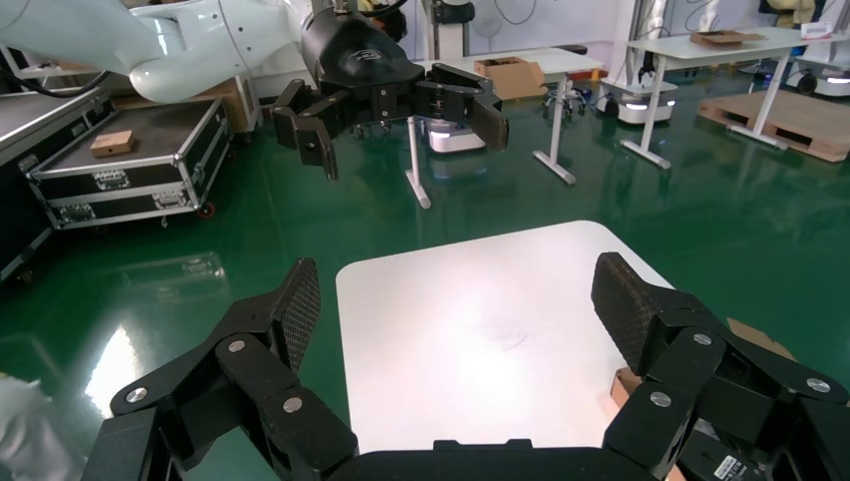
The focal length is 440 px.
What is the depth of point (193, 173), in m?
2.414
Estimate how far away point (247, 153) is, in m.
3.527
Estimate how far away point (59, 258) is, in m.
2.325
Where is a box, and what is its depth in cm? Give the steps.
Location: (724, 39)
Opposite edges: (691, 39), (766, 39)
Size in the image = 766 - 691 = 75 px
Actual size ≈ 44.9 cm
Distance from the camera = focal length · actual size / size in the image = 440 · 44.9 / 75 = 263.4 cm
